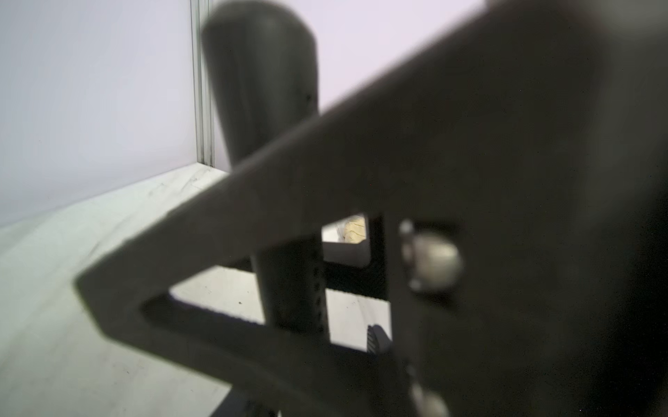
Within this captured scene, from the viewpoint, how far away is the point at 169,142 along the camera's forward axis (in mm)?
536

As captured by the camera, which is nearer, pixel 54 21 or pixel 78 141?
pixel 54 21

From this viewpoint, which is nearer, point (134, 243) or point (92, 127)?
point (134, 243)

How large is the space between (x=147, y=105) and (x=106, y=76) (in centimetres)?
7.9

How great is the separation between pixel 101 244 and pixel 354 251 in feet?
1.24

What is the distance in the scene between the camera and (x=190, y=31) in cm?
51.0

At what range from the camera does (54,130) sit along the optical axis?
34.2 centimetres

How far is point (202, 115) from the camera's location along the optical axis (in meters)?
0.59

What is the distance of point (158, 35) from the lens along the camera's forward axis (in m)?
0.45

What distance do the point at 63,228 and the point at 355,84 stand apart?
52.8cm

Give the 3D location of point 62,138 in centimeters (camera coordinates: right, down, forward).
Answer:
(-40.2, -9.5, 35.3)

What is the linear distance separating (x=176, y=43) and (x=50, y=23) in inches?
8.09

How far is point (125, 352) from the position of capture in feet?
0.69

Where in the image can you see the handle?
[261,82]

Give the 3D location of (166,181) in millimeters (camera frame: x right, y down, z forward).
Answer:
(-329, -46, 476)

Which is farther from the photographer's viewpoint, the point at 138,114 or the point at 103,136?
the point at 138,114

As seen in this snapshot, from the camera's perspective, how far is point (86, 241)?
30.5 cm

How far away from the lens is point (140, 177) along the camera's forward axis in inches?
19.32
